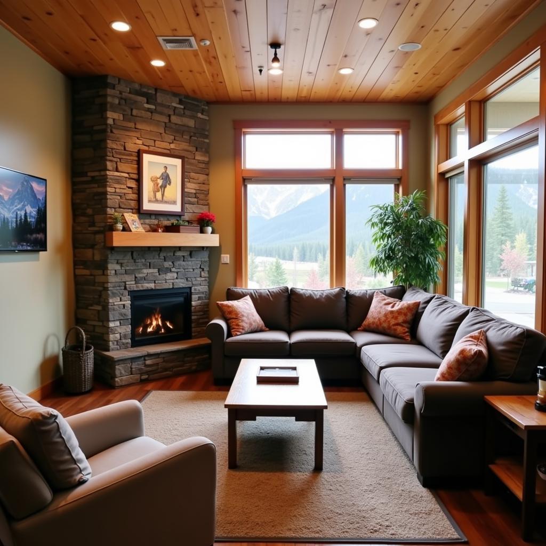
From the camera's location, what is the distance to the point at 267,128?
5289 mm

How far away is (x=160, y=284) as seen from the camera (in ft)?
15.8

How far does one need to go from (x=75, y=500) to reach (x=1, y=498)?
0.23m

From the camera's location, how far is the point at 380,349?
12.5 ft

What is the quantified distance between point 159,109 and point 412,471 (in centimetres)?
424

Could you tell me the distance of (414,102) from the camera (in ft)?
17.3

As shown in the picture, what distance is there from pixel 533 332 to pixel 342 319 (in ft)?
8.02

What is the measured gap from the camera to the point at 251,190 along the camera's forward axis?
545cm

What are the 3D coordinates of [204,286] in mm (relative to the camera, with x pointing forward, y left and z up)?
(5234, 835, -159)

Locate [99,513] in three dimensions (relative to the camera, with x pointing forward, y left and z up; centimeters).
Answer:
(152, 61, -85)

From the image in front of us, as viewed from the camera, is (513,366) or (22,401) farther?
(513,366)

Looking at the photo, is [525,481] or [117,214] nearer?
[525,481]

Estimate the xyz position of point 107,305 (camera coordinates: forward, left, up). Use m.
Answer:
(4.39, 1.69, -0.34)

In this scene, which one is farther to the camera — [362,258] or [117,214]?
[362,258]

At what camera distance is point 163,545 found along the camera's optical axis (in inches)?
65.9

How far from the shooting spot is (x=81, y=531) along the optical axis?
58.4 inches

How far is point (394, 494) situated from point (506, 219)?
8.36 feet

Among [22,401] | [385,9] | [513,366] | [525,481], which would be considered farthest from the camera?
[385,9]

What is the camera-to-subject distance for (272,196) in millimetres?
5473

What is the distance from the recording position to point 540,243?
9.98 feet

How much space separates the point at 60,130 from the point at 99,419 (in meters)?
3.30

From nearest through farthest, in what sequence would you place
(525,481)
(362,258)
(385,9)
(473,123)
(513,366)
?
(525,481)
(513,366)
(385,9)
(473,123)
(362,258)

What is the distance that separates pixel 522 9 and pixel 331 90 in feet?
6.76
